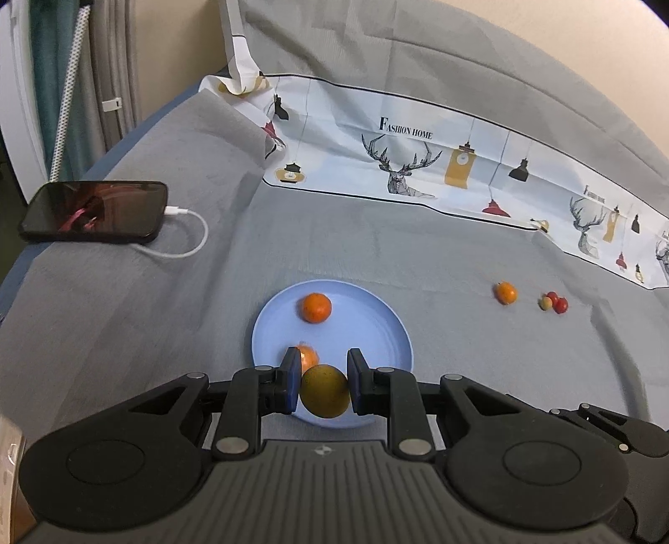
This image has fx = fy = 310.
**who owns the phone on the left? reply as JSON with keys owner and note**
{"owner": null, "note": "can't tell who owns the phone from a photo"}

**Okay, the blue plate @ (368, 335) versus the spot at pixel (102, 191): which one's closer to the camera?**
The spot at pixel (102, 191)

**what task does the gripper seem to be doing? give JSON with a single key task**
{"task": "moving small round fruit to or from a plate"}

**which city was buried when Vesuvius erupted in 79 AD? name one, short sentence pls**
Pompeii was buried by the eruption.

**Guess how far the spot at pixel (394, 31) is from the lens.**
47.1 centimeters

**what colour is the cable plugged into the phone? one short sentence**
The cable is white.

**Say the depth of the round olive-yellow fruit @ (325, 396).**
12.2 centimeters

